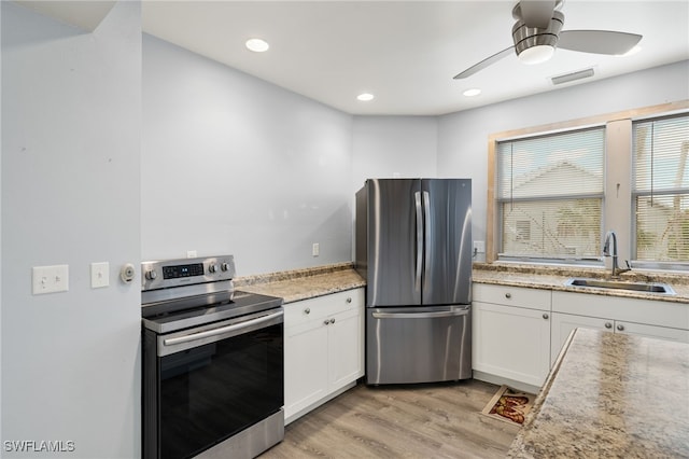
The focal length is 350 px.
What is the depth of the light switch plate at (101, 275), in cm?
159.0
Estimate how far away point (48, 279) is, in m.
1.46
